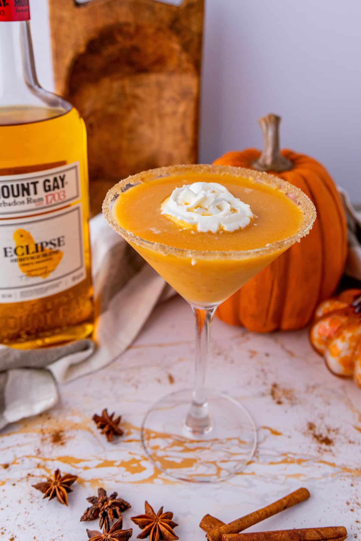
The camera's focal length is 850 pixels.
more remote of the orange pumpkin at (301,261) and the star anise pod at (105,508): The orange pumpkin
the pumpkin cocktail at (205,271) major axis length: 17.4cm
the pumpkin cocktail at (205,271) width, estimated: 10.8cm
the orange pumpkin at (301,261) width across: 10.9cm
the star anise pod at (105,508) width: 2.5cm
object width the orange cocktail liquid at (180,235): 9.5cm
